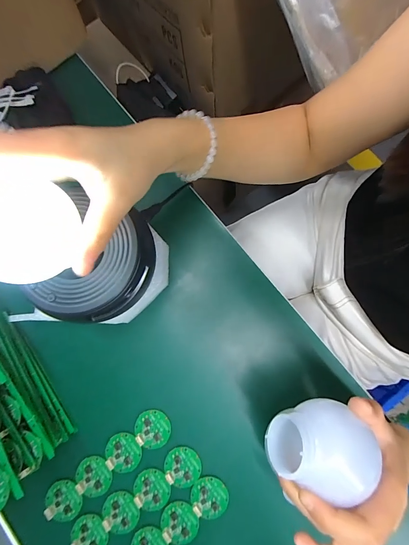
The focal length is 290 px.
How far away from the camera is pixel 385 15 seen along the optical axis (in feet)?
1.022

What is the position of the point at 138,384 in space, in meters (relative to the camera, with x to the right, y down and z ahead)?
(-0.068, 0.116, 0.297)

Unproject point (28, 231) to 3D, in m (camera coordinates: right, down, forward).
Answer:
(-0.102, -0.024, 0.166)

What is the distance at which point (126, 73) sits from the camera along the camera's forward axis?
660 mm

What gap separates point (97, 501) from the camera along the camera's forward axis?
0.900 feet

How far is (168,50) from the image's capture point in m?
0.507

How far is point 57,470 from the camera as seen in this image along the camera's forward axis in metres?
0.280

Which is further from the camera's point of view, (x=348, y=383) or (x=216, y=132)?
(x=348, y=383)

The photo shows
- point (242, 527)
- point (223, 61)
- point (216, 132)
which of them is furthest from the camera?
point (223, 61)

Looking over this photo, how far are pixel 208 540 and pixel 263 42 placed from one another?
0.613 metres

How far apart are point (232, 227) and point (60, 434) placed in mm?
393

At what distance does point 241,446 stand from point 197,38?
0.540 meters

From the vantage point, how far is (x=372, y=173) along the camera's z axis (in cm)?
42.8

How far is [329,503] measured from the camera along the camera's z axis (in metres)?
0.169

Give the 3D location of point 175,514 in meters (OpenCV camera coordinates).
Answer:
(-0.027, 0.227, 0.268)

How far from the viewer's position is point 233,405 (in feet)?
0.952

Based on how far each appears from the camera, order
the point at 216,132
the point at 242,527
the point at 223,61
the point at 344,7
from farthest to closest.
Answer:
the point at 223,61, the point at 344,7, the point at 242,527, the point at 216,132

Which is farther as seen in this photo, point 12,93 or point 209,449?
point 12,93

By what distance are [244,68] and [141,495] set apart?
0.582m

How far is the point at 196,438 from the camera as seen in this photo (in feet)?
0.923

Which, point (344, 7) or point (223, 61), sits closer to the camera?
point (344, 7)

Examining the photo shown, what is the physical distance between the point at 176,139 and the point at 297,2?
21.8 centimetres
